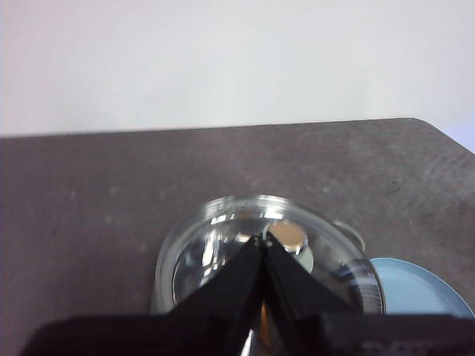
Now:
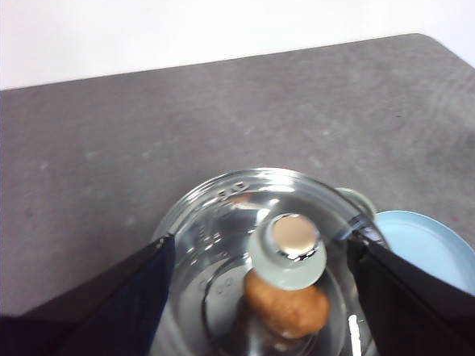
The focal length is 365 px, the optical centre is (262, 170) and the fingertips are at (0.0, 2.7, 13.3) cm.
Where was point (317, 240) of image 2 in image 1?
[307, 243]
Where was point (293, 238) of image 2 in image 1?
[286, 238]
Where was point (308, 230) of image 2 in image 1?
[300, 234]
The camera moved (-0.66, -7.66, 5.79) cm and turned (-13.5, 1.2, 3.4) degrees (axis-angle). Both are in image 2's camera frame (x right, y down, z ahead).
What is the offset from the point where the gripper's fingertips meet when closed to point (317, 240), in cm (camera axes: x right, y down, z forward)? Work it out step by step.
In image 1: (307, 243)
Lens distortion: small
With the camera's turn undone = (307, 243) rotated by (13.5, -1.2, -3.4) degrees = (300, 154)
Parallax in y = 154 − 240 = -86 px
Pixels from centre = 154 − 170 = -16 px
Depth = (focal length × move down − pixels from centre × move ahead) / parallax = (365 × (-7.66) − (-16) × 5.79) / (-86) = (-2795.9 − (-92.64)) / (-86) = -2703.26 / (-86) = 31.4 cm
Right of the camera = (x − centre x) × depth / focal length = (317 − 262) × 31.4 / 365 = 4.7 cm
Down from the camera = (y − centre y) × depth / focal length = (240 − 170) × 31.4 / 365 = 6.0 cm
From the fingertips = (right, down, depth) − fingertips = (4.7, 6.0, 31.4) − (0.0, 2.7, 13.3) = (4.7, 3.3, 18.1) cm
Between the fingers? no
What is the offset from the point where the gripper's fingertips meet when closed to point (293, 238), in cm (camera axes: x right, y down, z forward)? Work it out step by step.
In image 1: (286, 238)
Lens distortion: small
With the camera's turn undone = (286, 238) rotated by (13.5, -1.2, -3.4) degrees = (279, 150)
Parallax in y = 150 − 238 = -88 px
Pixels from centre = 150 − 170 = -20 px
Depth = (focal length × move down − pixels from centre × move ahead) / parallax = (365 × (-7.66) − (-20) × 5.79) / (-88) = (-2795.9 − (-115.8)) / (-88) = -2680.1 / (-88) = 30.5 cm
Right of the camera = (x − centre x) × depth / focal length = (293 − 262) × 30.5 / 365 = 2.6 cm
Down from the camera = (y − centre y) × depth / focal length = (238 − 170) × 30.5 / 365 = 5.7 cm
From the fingertips = (right, down, depth) − fingertips = (2.6, 5.7, 30.5) − (0.0, 2.7, 13.3) = (2.6, 3.0, 17.2) cm
Between the fingers? no
